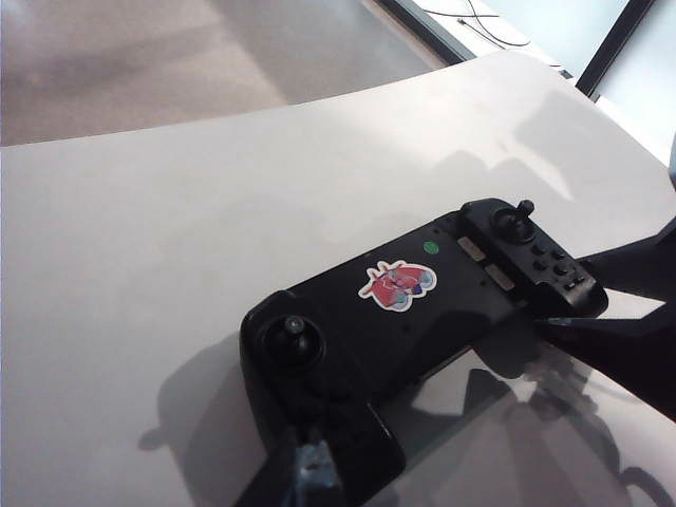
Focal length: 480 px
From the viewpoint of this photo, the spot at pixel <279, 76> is 63 in away.
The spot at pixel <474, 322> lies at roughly 11 in from the camera.
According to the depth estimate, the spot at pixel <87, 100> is 53 in from the camera.
